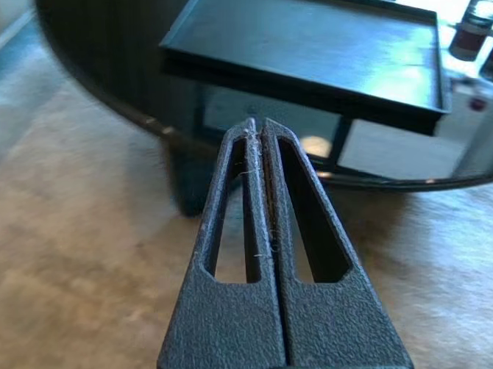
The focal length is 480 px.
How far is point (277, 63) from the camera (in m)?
0.62
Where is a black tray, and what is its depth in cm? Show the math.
Pixel: (323, 48)
Endpoints: (179, 16), (444, 76)
Span in the image = sqrt((444 - 179)^2 + (76 - 16)^2) = 272 px
True span: about 36.6 cm
Depth = focal length * true span / span in the image = 480 * 36.6 / 272 = 64.6 cm
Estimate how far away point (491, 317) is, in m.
0.88
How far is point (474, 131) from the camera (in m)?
0.56
